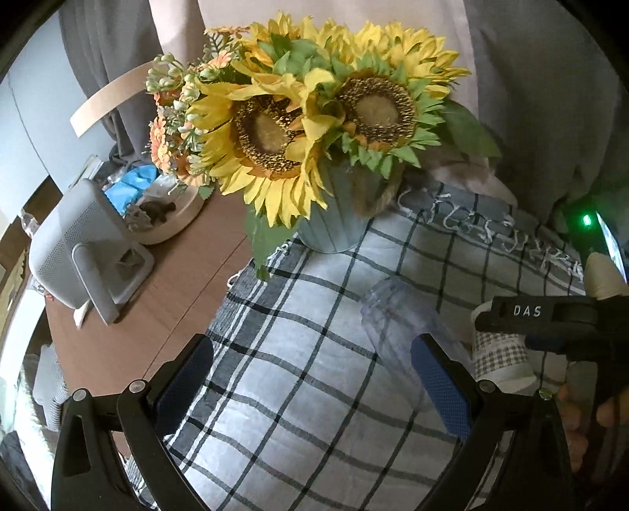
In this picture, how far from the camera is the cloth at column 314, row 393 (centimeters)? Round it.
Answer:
21 centimeters.
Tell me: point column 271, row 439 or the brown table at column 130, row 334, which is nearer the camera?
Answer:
Point column 271, row 439.
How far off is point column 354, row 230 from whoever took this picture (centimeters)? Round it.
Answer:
28 centimeters.
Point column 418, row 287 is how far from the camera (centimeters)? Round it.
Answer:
27 centimeters.
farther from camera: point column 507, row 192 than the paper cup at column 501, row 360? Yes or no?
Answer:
Yes.
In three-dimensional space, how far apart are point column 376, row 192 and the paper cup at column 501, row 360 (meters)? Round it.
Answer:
0.20 meters.
